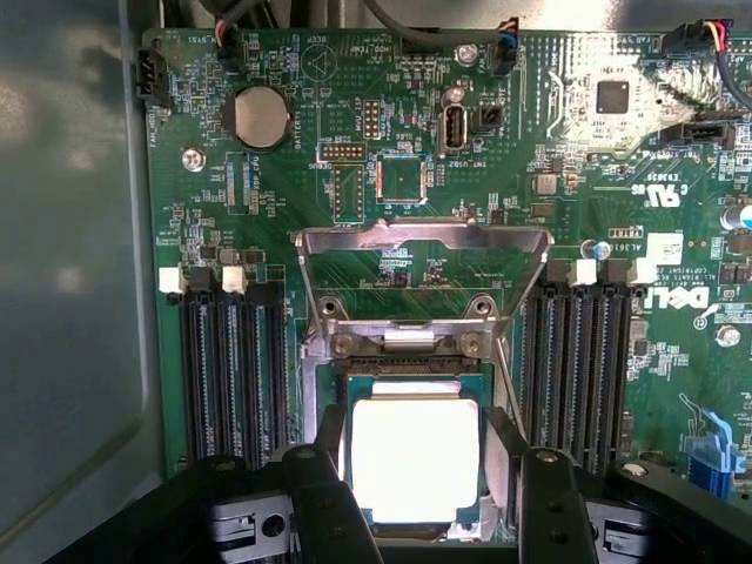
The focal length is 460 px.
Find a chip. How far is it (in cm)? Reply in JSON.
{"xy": [612, 99], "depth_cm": 15.9}
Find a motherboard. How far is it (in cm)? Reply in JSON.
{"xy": [367, 181], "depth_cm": 16.2}
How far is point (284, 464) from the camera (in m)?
0.10
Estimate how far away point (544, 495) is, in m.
0.09
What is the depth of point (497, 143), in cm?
16.1
